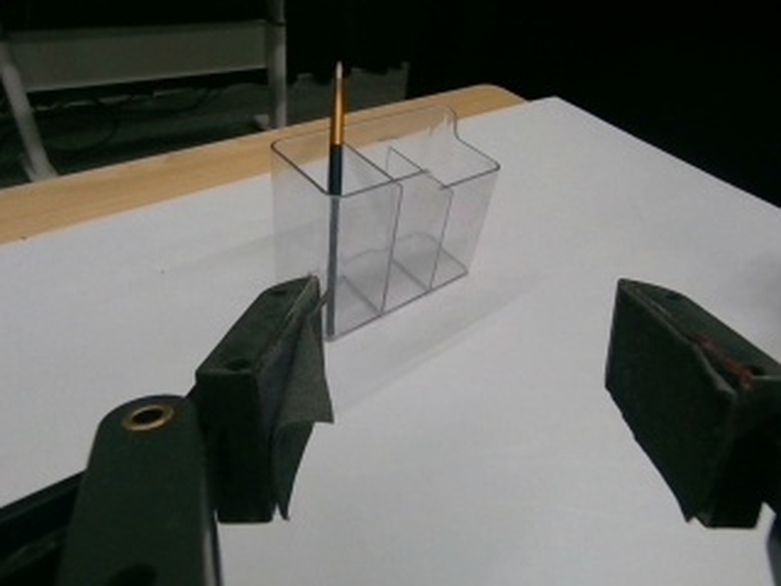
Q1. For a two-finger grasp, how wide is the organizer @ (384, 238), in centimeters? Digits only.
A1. 13.4

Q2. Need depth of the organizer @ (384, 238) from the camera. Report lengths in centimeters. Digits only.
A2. 28.6

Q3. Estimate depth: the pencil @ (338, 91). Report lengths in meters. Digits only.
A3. 0.285

